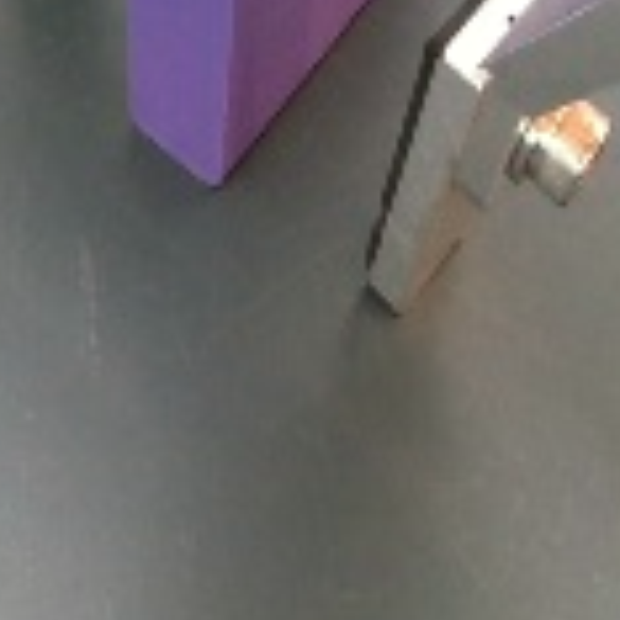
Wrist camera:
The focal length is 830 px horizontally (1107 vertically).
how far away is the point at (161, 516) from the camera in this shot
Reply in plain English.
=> Its depth is about 112 millimetres.
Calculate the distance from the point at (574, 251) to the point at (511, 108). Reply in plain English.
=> That's roughly 39 millimetres.
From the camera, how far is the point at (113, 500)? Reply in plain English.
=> 112 millimetres.
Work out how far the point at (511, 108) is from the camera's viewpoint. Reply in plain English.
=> I'd estimate 112 millimetres.
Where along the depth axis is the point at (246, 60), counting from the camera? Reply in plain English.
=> Approximately 127 millimetres.
